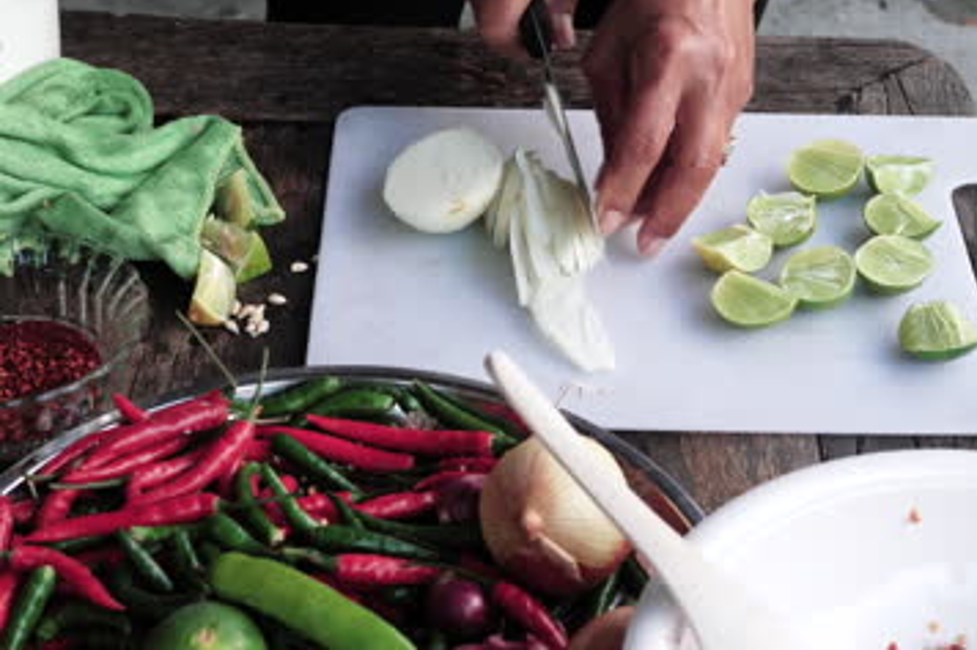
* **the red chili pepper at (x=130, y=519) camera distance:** 100.7 centimeters
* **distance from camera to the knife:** 124.8 centimeters
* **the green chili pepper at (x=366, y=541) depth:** 100.2 centimeters
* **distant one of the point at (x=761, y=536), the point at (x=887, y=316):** the point at (x=887, y=316)
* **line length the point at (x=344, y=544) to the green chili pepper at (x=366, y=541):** 1.0 centimeters
